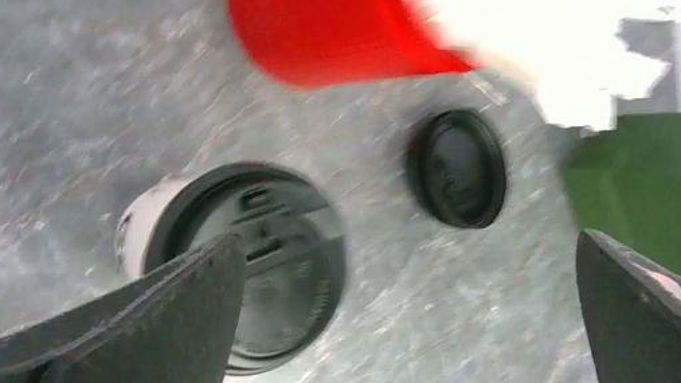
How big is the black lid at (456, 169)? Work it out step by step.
Real size ~ 8.8 cm
Edge pixels: (456, 110), (456, 226)
Apparent size = 226 - 110 = 116 px
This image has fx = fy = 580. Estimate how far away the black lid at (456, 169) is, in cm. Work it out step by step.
Depth = focal length * real size / apparent size = 580 * 8.8 / 116 = 44.0 cm
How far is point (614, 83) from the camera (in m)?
0.213
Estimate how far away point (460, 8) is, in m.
0.218
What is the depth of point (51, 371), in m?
0.070
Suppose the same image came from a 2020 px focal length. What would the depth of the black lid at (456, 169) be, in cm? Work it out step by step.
Depth = focal length * real size / apparent size = 2020 * 8.8 / 116 = 153.2 cm
